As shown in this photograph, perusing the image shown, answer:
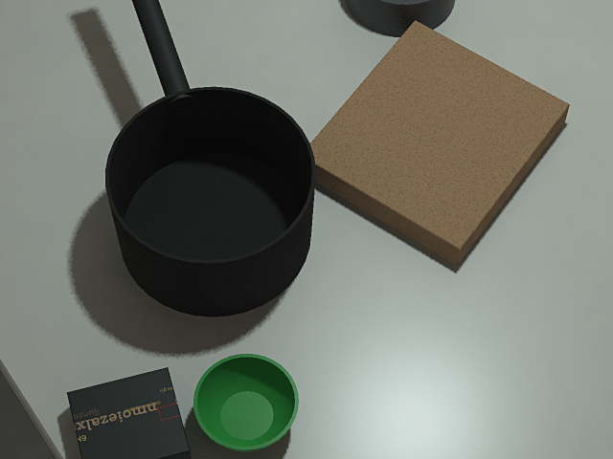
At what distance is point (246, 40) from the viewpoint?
141.9 centimetres

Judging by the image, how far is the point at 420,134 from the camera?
1333 mm

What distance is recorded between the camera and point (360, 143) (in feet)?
4.35

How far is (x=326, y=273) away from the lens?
1.29 meters

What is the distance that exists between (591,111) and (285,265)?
1.098 feet

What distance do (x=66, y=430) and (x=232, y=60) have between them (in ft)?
1.28

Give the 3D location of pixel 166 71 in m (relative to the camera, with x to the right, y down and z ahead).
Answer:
(-0.117, -0.133, 1.279)

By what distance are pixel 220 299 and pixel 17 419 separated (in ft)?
3.09

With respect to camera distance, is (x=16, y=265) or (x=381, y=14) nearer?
(x=16, y=265)

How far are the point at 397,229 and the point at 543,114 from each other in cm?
16.8

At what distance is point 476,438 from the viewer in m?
1.22

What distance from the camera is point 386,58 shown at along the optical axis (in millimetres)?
1375

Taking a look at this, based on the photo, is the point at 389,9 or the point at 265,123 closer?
the point at 265,123

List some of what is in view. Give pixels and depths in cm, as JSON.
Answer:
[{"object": "bowl", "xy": [245, 402], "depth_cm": 122.7}]

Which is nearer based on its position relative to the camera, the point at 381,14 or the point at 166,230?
the point at 166,230

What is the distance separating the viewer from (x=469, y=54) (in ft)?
4.52

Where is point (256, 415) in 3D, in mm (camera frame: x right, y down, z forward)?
(-40, 149, 1221)

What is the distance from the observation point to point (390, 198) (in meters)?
1.30
